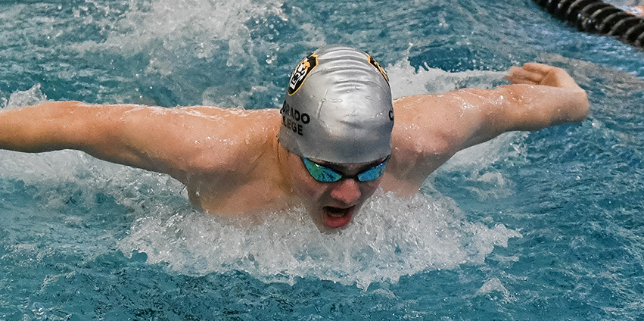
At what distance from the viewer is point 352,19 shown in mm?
9304

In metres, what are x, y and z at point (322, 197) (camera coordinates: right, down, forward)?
(0.00, 0.11, 4.78)

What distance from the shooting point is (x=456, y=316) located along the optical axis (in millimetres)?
5196

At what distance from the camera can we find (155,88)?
303 inches

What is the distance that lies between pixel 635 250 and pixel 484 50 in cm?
326

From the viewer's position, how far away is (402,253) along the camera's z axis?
573 centimetres

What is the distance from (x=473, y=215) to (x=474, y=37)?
317 cm

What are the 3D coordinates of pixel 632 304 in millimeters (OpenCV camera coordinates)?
(1069, 497, 5325)

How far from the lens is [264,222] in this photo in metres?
5.51

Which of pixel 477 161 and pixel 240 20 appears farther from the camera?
pixel 240 20

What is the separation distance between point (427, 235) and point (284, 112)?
1.30 metres

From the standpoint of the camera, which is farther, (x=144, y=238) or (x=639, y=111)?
(x=639, y=111)

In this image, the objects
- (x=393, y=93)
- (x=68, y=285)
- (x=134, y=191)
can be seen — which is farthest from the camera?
(x=393, y=93)

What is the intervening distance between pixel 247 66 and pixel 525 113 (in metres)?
2.66

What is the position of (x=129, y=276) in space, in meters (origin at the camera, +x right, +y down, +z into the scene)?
(-0.67, 0.40, 5.37)

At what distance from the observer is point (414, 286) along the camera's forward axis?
17.9ft

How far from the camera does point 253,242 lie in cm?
556

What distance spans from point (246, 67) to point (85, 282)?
3069mm

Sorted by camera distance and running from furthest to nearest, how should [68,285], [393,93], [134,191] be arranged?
[393,93] > [134,191] > [68,285]

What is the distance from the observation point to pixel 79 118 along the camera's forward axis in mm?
4774

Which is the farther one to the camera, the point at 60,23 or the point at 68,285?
the point at 60,23

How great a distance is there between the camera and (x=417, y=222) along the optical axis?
589 centimetres

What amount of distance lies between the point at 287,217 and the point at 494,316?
832mm
